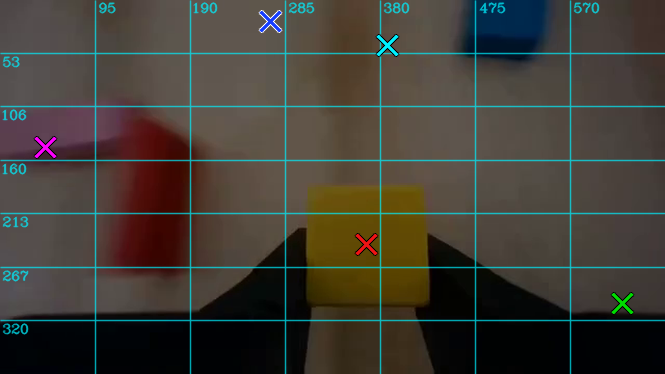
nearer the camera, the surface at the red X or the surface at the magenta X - the surface at the red X
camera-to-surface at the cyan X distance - 0.161 meters
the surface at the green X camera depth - 0.117 meters
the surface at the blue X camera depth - 0.178 meters
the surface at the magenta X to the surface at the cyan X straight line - 0.179 meters
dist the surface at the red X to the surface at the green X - 0.105 meters
